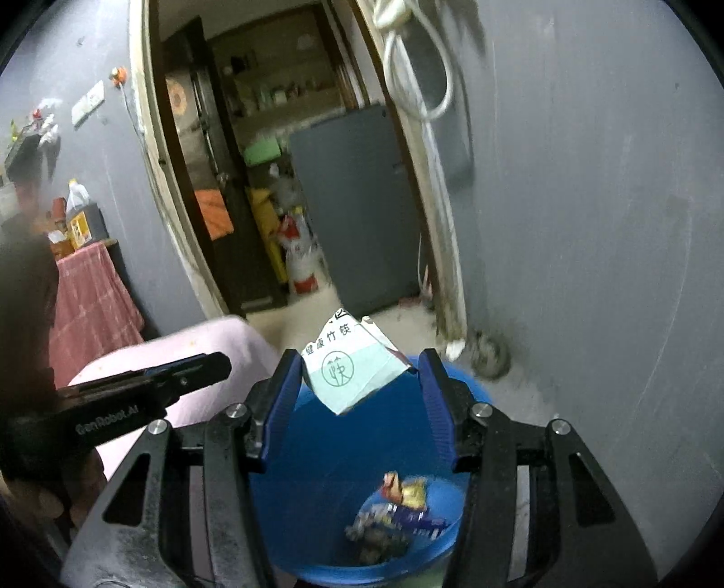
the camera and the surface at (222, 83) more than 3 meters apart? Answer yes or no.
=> No
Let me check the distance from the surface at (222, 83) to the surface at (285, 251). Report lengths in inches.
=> 54.6
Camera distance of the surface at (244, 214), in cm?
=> 141.6
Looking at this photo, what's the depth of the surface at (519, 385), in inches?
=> 26.6
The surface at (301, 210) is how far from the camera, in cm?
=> 166.1
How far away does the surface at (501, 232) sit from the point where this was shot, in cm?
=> 64.3
